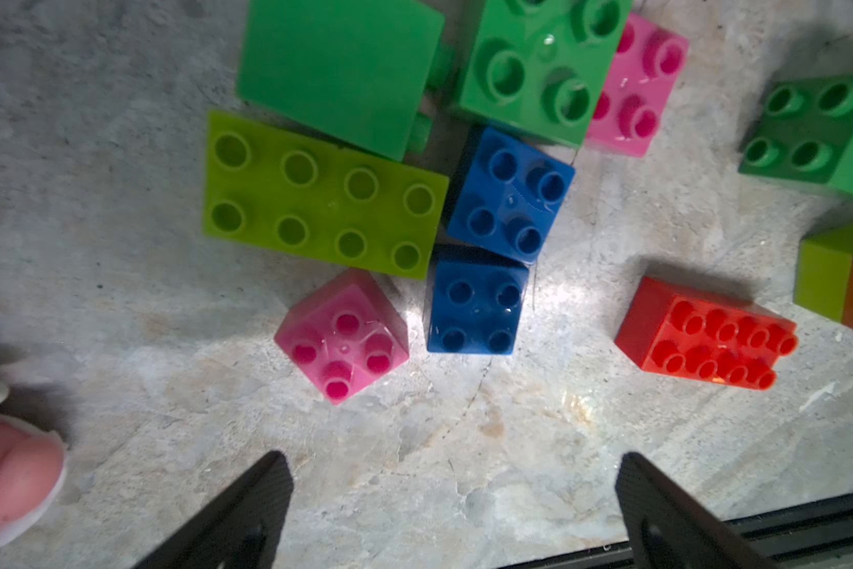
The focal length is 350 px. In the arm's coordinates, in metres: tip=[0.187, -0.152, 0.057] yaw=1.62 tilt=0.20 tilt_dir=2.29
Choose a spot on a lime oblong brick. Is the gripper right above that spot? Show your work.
Lime oblong brick: at (828, 252)
Where the gripper would land: (433, 353)
Offset right in the image ~ 0.169 m
Offset up in the image ~ 0.034 m
Image right, in the arm's axes = (cos(yaw), sin(yaw)) = (cos(1.62), sin(1.62)) = (-0.049, 0.999)
Image up, in the arm's axes = (-sin(yaw), cos(yaw)) = (-0.999, -0.049)
Move = offset right * image right + offset up * image up = 0.169 * (-0.049, 0.999) + 0.034 * (-0.999, -0.049) = (-0.042, 0.167) m
Goal = tip + move = (0.187, -0.152) + (-0.042, 0.167) = (0.145, 0.015) m
Distance to move = sqrt((-0.042)**2 + 0.167**2) = 0.172 m
Lined up (within 0.02 m)? 0.172 >= 0.02, so no
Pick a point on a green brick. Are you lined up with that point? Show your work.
Green brick: at (303, 196)
Where the gripper would land: (433, 353)
Offset right in the image ~ -0.036 m
Offset up in the image ~ 0.064 m
Image right, in the arm's axes = (cos(yaw), sin(yaw)) = (cos(1.62), sin(1.62)) = (-0.049, 0.999)
Image up, in the arm's axes = (-sin(yaw), cos(yaw)) = (-0.999, -0.049)
Move = offset right * image right + offset up * image up = -0.036 * (-0.049, 0.999) + 0.064 * (-0.999, -0.049) = (-0.062, -0.039) m
Goal = tip + move = (0.187, -0.152) + (-0.062, -0.039) = (0.125, -0.191) m
Distance to move = sqrt((-0.062)**2 + (-0.039)**2) = 0.073 m
Lined up (within 0.02 m)? 0.073 >= 0.02, so no
